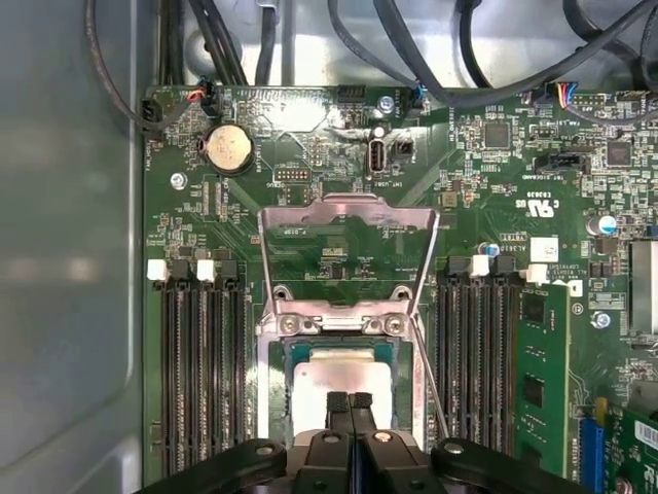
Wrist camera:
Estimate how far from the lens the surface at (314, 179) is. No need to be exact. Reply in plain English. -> Roughly 7 in from the viewpoint.
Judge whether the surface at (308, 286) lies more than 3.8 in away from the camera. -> Yes.
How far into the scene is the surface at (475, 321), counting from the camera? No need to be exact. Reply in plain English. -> It's 7 in away.
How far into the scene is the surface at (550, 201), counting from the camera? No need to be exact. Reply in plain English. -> It's about 7 in away.
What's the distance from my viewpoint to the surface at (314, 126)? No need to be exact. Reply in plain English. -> The surface at (314, 126) sits about 7 in away.
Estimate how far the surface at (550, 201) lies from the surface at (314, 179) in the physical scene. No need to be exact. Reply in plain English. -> It comes to 4 in.
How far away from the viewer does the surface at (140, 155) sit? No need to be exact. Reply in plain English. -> 7 in or so.
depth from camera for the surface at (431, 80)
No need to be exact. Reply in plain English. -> Somewhere near 6 in.
